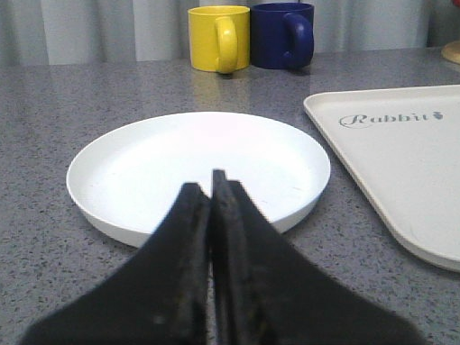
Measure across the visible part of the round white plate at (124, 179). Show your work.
Real span ≈ 17.9 cm
Edges: (68, 189), (328, 162)
Apparent span = sqrt((328 - 68)^2 + (189 - 162)^2) = 261 px
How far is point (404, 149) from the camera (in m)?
0.365
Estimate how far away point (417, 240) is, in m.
0.257
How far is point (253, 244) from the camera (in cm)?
8.4
